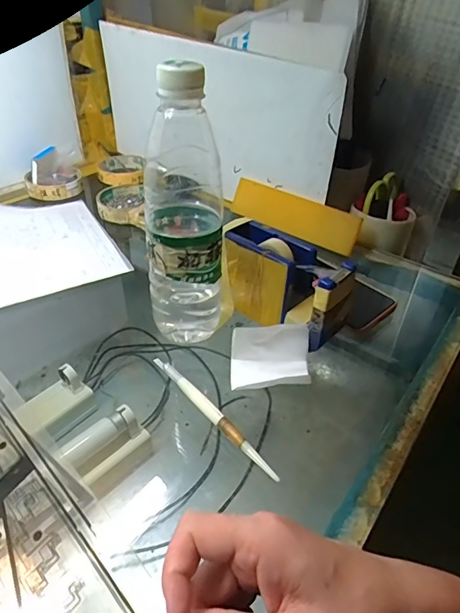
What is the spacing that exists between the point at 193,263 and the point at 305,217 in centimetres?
26.9

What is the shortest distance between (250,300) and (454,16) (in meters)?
0.403

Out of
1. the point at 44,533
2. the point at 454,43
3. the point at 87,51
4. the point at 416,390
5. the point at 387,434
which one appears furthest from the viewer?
the point at 87,51

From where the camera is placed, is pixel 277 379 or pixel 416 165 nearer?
pixel 277 379

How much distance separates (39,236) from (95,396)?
220mm

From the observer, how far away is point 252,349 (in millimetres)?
372

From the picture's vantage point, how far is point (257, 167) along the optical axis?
1.976ft

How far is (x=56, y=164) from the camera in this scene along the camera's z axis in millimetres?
653

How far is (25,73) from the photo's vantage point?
0.631 m

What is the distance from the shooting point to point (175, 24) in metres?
0.789

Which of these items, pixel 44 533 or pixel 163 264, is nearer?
pixel 44 533

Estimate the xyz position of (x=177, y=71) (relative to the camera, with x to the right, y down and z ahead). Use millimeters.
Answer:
(-34, -151, 276)

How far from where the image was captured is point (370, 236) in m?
0.561

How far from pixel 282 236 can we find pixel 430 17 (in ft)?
1.137

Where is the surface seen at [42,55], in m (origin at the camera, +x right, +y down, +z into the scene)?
(-0.280, -0.375, 0.639)

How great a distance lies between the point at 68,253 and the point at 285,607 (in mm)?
443

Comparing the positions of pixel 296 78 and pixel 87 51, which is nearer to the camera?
pixel 296 78

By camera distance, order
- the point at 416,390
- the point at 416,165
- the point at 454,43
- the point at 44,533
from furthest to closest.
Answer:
1. the point at 416,165
2. the point at 454,43
3. the point at 416,390
4. the point at 44,533

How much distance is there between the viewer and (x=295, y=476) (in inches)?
19.34

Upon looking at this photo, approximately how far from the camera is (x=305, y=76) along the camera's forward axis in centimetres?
49.1

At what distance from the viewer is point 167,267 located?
0.347 meters

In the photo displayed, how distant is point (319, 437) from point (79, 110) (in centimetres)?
65.5

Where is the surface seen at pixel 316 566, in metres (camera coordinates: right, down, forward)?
(0.040, 0.120, 0.197)
